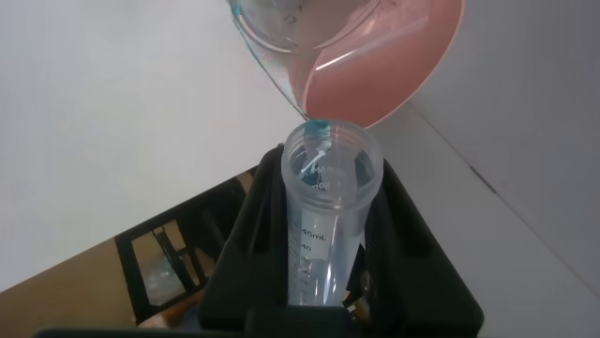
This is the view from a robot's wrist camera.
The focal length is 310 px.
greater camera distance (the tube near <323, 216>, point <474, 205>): point <474, 205>
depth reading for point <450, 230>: 41.8 cm
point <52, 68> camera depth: 18.7 cm
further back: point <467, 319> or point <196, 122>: point <196, 122>
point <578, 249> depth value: 31.6 cm
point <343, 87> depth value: 30.6 cm
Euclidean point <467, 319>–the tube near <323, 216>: 4.9 cm
